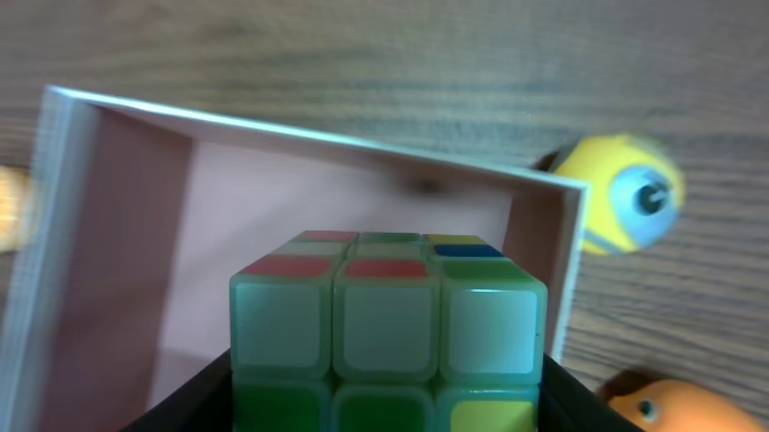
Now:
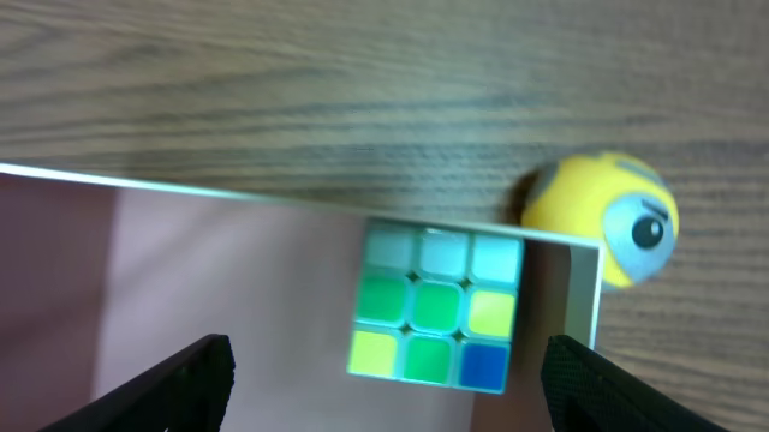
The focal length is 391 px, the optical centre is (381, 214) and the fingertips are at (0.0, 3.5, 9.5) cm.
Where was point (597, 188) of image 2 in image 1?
[607, 162]
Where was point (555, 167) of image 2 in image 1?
[575, 144]
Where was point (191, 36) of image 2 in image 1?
[272, 21]
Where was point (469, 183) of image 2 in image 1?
[499, 158]
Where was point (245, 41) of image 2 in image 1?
[316, 27]
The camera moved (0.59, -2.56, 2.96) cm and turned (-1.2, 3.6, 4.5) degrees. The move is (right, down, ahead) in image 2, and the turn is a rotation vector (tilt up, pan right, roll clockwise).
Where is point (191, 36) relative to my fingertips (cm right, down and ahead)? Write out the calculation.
In image 1: (272, 21)
Lens distortion: small
Corrected for the turn = (272, 21) rotated by (1.2, -3.6, -4.5) degrees = (228, 17)
Disparity in x = 228 - 191 = 37 px
Pixels from centre = 228 - 381 = -153 px
Depth = (focal length * move right - pixels from centre * move ahead) / disparity = (391 * 0.59 - (-153) * 2.96) / 37 = (230.69 - (-452.88)) / 37 = 683.57 / 37 = 18.5 cm
Right of the camera = (x - centre x) * depth / focal length = (191 - 381) * 18.5 / 391 = -9.0 cm
Down from the camera = (y - centre y) * depth / focal length = (36 - 214) * 18.5 / 391 = -8.4 cm
From the fingertips = (right, down, depth) - fingertips = (-9.0, -8.4, 18.5) - (0.0, 3.5, 9.5) = (-9.0, -11.9, 9.0) cm
Is that point where the fingertips would close? no
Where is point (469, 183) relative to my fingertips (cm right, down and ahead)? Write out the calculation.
In image 1: (499, 158)
Lens distortion: small
Corrected for the turn = (499, 158) rotated by (1.2, -3.6, -4.5) degrees = (468, 143)
Disparity in y = 143 - 183 = -40 px
Pixels from centre = 143 - 214 = -71 px
Depth = (focal length * move down - pixels from centre * move ahead) / disparity = (391 * (-2.56) - (-71) * 2.96) / (-40) = (-1000.96 - (-210.16)) / (-40) = -790.8 / (-40) = 19.8 cm
Right of the camera = (x - centre x) * depth / focal length = (469 - 381) * 19.8 / 391 = 4.5 cm
Down from the camera = (y - centre y) * depth / focal length = (183 - 214) * 19.8 / 391 = -1.6 cm
From the fingertips = (right, down, depth) - fingertips = (4.5, -1.6, 19.8) - (0.0, 3.5, 9.5) = (4.5, -5.1, 10.3) cm
Is that point where the fingertips would close? no
